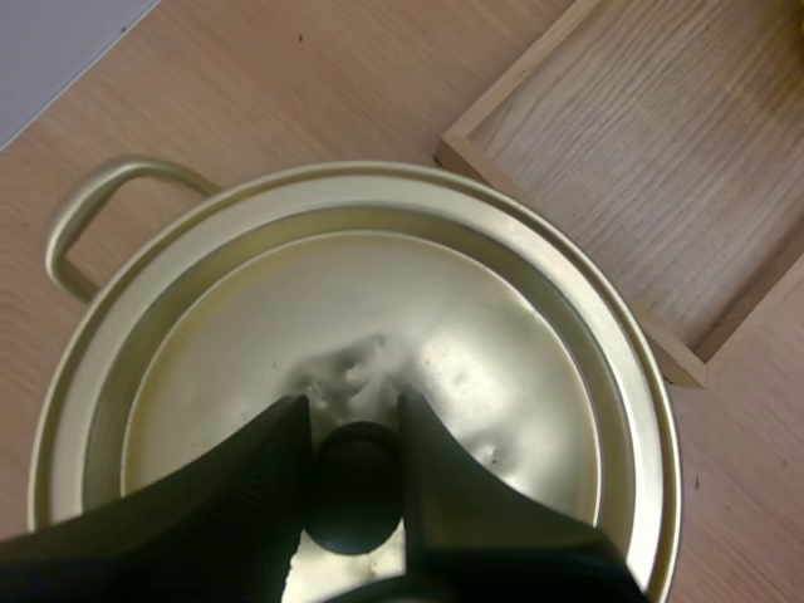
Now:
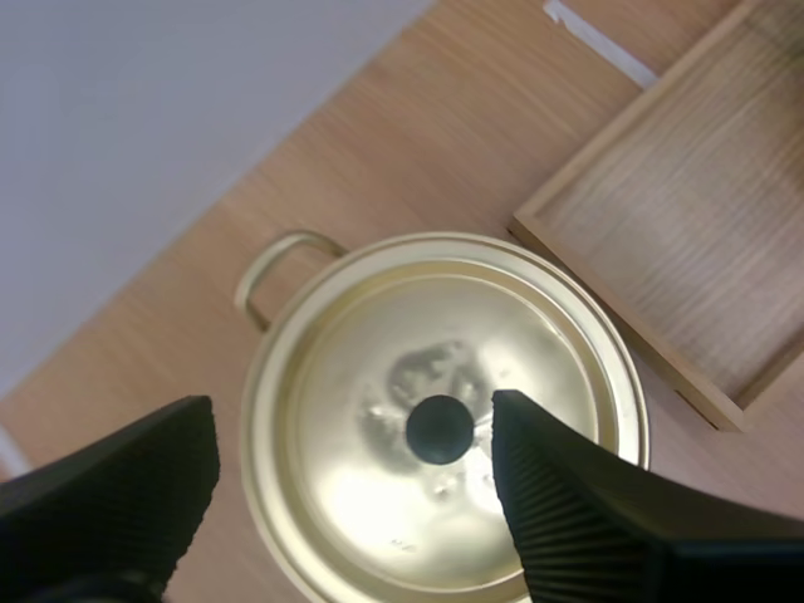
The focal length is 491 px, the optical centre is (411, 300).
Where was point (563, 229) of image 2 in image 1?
[502, 155]
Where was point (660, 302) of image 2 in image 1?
[613, 242]
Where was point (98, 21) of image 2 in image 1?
out of view
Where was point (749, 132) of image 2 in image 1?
[711, 37]
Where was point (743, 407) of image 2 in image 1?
[705, 360]
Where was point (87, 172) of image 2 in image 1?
out of view
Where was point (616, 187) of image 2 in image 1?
[563, 103]
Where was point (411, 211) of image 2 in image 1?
[311, 134]
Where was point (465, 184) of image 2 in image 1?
[379, 98]
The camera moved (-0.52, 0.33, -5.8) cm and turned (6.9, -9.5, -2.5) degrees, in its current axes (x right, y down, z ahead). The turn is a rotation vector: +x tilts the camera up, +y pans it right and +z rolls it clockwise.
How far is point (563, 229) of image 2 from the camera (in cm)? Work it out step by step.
Same point in image 1: (502, 155)
Lens distortion: small
With the camera's turn undone = (502, 155) rotated by (-6.9, 9.5, 2.5) degrees = (591, 218)
Shift in x = 591 - 563 = 28 px
Pixels from centre = 591 - 411 = 180 px
Depth = (focal length × move right - pixels from centre × move ahead) / shift = (491 × (-0.52) - 180 × (-5.8)) / 28 = (-255.32 - (-1044)) / 28 = 788.68 / 28 = 28.2 cm
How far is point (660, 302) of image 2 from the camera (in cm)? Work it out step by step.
Same point in image 1: (613, 242)
Lens distortion: small
With the camera's turn undone = (613, 242) rotated by (-6.9, 9.5, 2.5) degrees = (716, 310)
Shift in x = 716 - 660 = 56 px
Pixels from centre = 716 - 411 = 305 px
Depth = (focal length × move right - pixels from centre × move ahead) / shift = (491 × (-0.52) - 305 × (-5.8)) / 56 = (-255.32 - (-1769)) / 56 = 1513.68 / 56 = 27.0 cm
